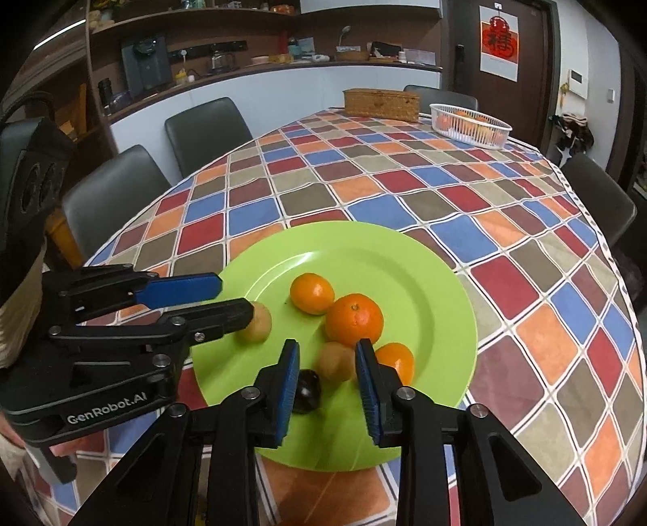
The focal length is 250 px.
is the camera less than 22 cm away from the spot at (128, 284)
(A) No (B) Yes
B
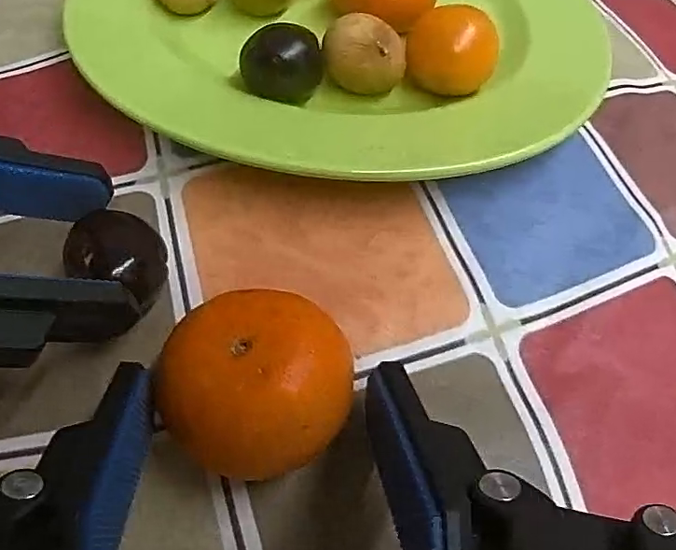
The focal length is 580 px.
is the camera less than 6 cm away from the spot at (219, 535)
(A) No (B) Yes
A
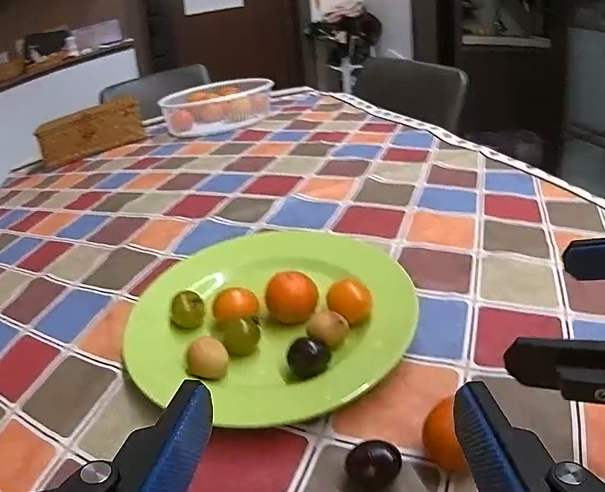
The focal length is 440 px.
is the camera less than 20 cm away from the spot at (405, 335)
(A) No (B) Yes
A
